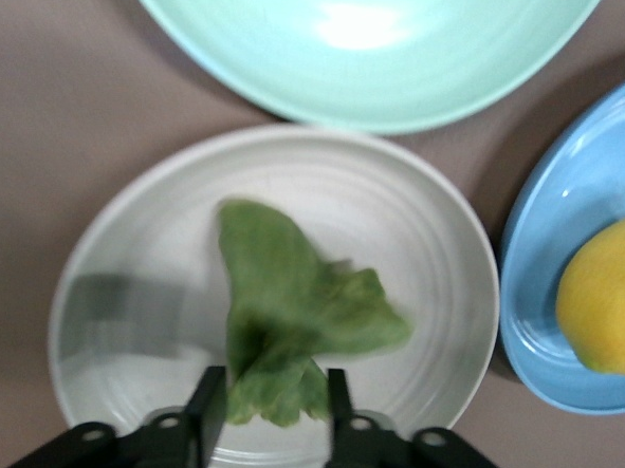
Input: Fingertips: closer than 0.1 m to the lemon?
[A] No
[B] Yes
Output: A
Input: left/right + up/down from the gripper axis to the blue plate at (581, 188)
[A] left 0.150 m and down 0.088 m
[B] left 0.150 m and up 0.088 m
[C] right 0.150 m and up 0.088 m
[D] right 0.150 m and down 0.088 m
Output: C
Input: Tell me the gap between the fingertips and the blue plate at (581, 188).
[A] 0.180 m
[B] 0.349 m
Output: A
